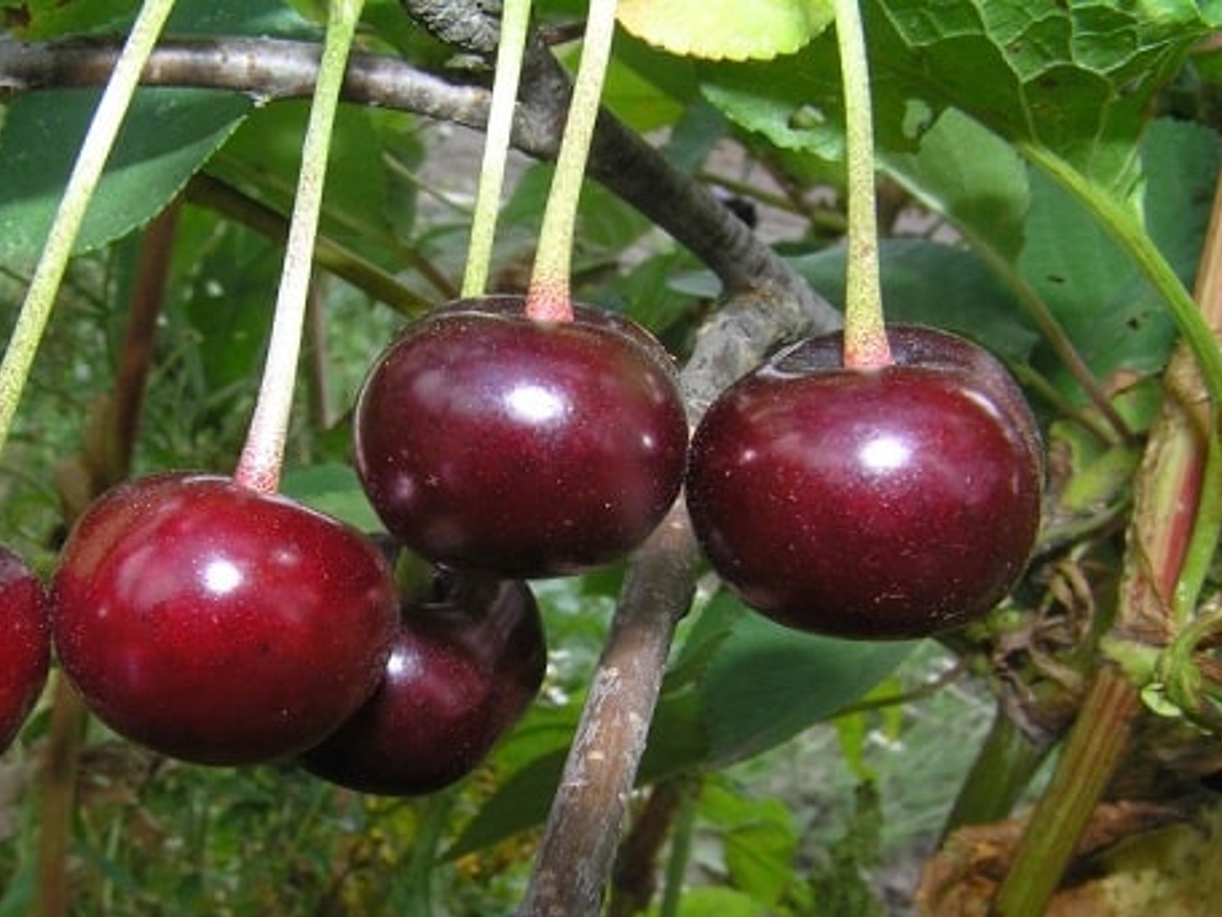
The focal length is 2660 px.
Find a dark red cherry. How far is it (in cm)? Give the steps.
Pixel: (869, 486)
Edge pixels: (687, 500), (1041, 473)
Size in pixels = sqrt((1041 - 687)^2 + (500 - 473)^2) = 355 px
True size: about 2.1 cm
Depth = focal length * true size / size in pixels = 2660 * 2.1 / 355 = 15.7 cm
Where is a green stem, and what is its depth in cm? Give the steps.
Pixel: (1199, 352)
Edge pixels: (1054, 154), (1188, 615)
Size in pixels = sqrt((1188 - 1054)^2 + (615 - 154)^2) = 480 px
True size: about 3.8 cm
Depth = focal length * true size / size in pixels = 2660 * 3.8 / 480 = 21.1 cm
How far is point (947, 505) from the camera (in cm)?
15.5
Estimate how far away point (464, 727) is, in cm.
18.6
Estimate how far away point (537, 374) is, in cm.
15.1
